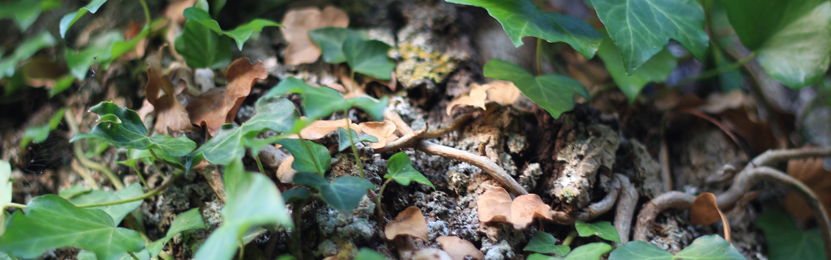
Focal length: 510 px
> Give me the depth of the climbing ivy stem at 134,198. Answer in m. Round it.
0.26 m.
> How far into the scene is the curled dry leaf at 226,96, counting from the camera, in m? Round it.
0.27 m.
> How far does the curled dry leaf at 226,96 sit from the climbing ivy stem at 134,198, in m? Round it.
0.07 m.
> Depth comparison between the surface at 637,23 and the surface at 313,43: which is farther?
The surface at 313,43.
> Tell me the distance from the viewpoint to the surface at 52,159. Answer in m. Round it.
0.32 m.
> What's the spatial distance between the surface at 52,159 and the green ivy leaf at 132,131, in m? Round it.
0.13 m.
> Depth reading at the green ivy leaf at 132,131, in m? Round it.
0.24 m.
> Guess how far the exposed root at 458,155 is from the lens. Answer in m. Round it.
0.26 m.
